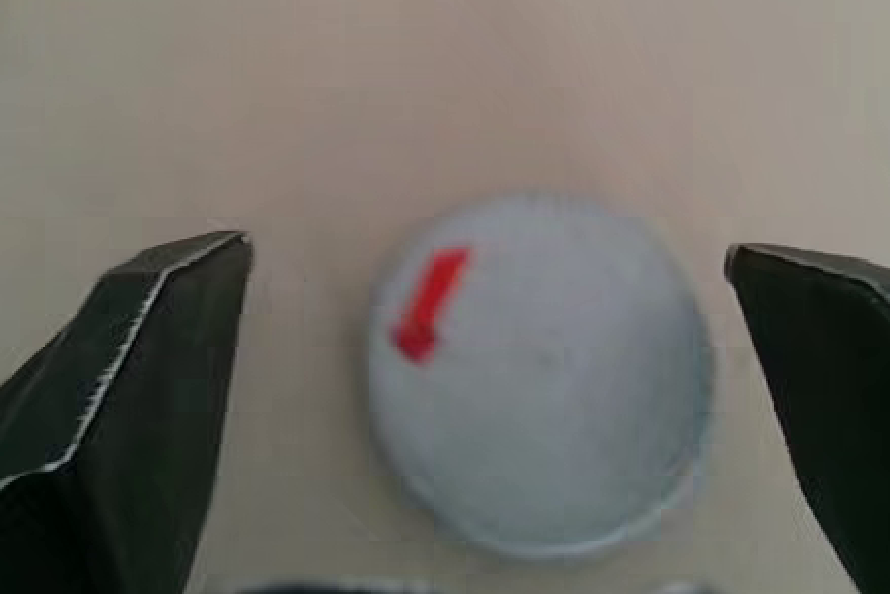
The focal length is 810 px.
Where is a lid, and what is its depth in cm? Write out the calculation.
Location: (546, 372)
Endpoints: (540, 195), (540, 556)
Apparent span = 556 - 195 = 361 px
True span ≈ 5.0 cm
Distance = focal length · true span / apparent span = 810 · 5.0 / 361 = 11.2 cm
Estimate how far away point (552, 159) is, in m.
0.13
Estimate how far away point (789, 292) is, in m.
0.09
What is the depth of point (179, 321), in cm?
7.6
